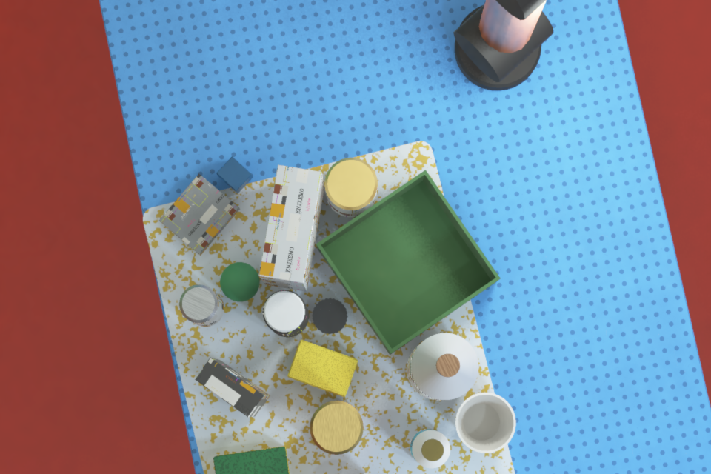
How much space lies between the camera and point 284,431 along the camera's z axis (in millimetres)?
2663

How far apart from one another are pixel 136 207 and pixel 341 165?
3.674ft

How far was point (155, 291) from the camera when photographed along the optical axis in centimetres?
361.3

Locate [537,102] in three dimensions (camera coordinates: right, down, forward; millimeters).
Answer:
(265, -196, 2706)

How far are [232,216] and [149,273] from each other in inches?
38.34

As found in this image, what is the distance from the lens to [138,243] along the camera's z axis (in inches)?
142.57

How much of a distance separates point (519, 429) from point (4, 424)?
1303 mm

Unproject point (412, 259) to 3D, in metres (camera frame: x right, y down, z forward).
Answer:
(0.082, 0.033, 2.682)

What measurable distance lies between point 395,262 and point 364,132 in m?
0.20

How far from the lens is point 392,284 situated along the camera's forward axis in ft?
8.79

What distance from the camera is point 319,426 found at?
8.378 feet

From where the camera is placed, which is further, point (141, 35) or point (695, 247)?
point (695, 247)

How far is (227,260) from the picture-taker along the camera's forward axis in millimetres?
2684

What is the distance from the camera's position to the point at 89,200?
11.904 feet

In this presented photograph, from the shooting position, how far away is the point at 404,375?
267.0cm

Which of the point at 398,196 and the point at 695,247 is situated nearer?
the point at 398,196
